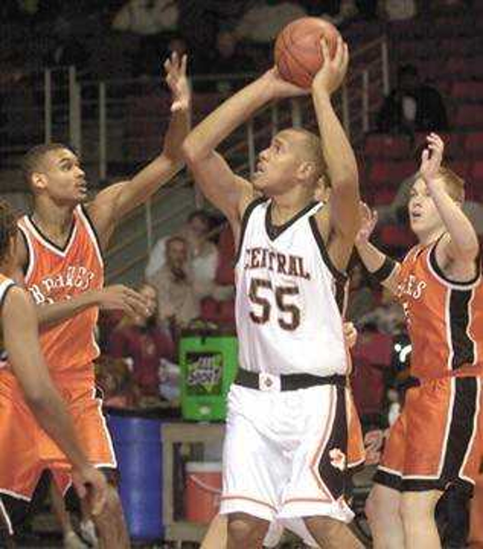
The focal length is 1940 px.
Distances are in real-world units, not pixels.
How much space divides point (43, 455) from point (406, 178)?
7.99 metres

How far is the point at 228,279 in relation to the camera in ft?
49.3

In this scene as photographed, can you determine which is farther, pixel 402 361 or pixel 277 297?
pixel 402 361

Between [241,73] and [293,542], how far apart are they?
287 inches

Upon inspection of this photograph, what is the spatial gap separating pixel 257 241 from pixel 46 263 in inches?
48.6

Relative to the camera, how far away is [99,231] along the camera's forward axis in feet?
28.6

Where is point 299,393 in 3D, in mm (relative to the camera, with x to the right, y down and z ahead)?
(223, 461, 7477)

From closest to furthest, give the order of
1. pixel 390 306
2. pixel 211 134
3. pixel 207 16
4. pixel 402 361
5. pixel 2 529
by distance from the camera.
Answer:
pixel 2 529, pixel 211 134, pixel 402 361, pixel 390 306, pixel 207 16

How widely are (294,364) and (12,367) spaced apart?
1751 mm

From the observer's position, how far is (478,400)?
26.5ft

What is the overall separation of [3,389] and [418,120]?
28.1ft

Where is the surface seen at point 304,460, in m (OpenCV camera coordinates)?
(0.24, 0.71, 7.38)

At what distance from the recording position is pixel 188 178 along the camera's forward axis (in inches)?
655

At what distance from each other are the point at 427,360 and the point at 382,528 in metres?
0.76

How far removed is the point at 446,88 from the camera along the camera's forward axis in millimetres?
17422

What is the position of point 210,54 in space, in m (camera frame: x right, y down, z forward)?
(-0.30, -2.09, 18.36)

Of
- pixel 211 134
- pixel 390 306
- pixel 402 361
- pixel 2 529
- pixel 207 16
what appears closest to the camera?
pixel 2 529

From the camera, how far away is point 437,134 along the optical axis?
1598 cm

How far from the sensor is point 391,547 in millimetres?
8266

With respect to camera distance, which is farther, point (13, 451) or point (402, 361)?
point (402, 361)

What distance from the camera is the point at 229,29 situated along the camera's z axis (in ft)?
64.0

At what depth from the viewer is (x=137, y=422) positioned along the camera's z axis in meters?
11.7
